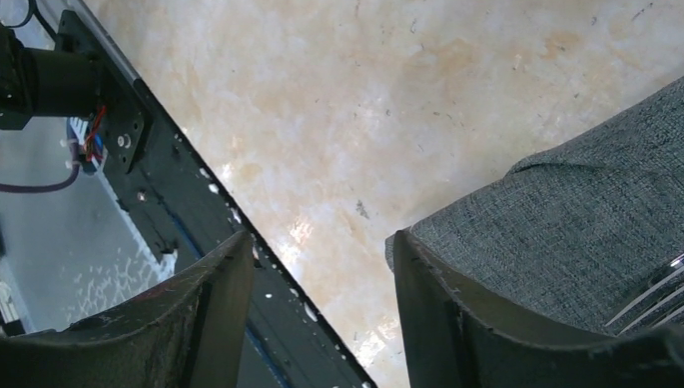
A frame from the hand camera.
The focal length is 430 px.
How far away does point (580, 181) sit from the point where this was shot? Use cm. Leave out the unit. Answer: 16.1
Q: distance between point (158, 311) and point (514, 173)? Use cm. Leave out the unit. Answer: 15.4
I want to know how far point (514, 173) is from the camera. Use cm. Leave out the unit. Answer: 18.5
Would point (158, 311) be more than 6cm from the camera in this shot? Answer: yes
